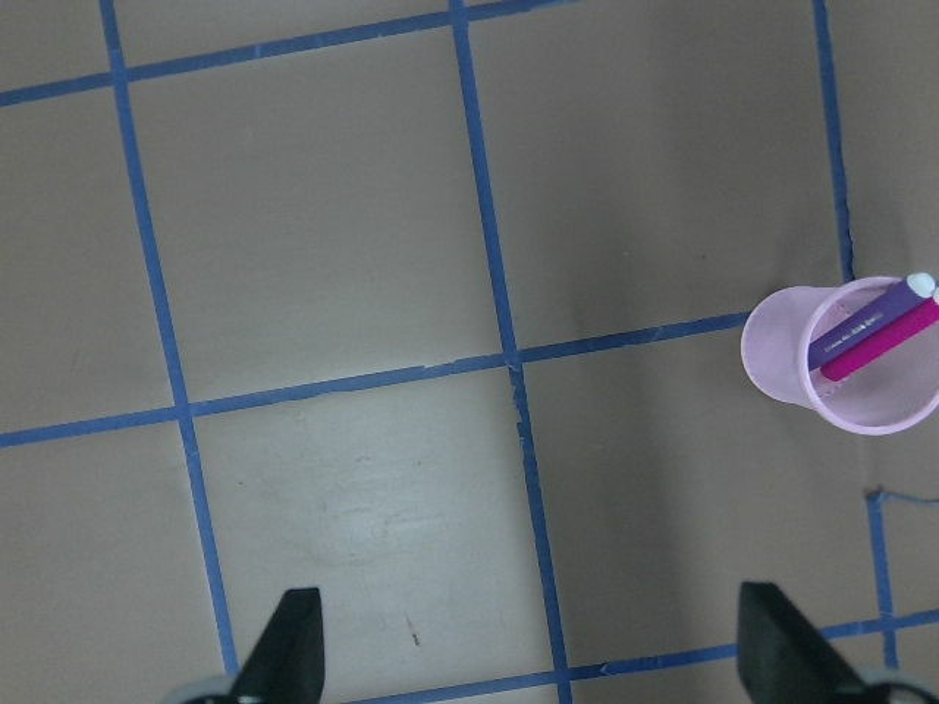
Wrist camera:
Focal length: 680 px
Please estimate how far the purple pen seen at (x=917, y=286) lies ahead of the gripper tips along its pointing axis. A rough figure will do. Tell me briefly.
226mm in the pointing direction.

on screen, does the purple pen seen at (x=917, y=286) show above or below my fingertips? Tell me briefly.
The purple pen seen at (x=917, y=286) appears above the fingertips in the 2D image.

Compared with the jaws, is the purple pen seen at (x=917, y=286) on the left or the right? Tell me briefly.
I'm going with right.

